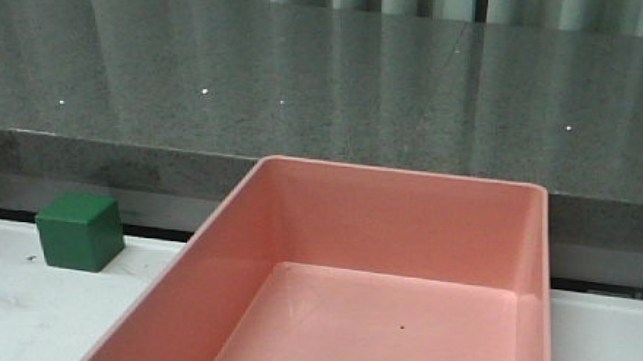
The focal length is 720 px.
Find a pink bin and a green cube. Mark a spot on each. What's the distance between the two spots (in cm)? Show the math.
Pink bin: pixel (341, 287), depth: about 61.8 cm
Green cube: pixel (78, 228), depth: about 60.5 cm
Difference in the image plane: about 22.4 cm
Depth difference = 61.8 - 60.5 = 1.3 cm
Total distance = sqrt(difference in the image plane^2 + depth difference^2) = sqrt(22.4^2 + 1.3^2) = 22.4 cm
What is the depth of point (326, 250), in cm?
63.5
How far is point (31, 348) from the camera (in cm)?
53.5
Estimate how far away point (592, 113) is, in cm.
78.2
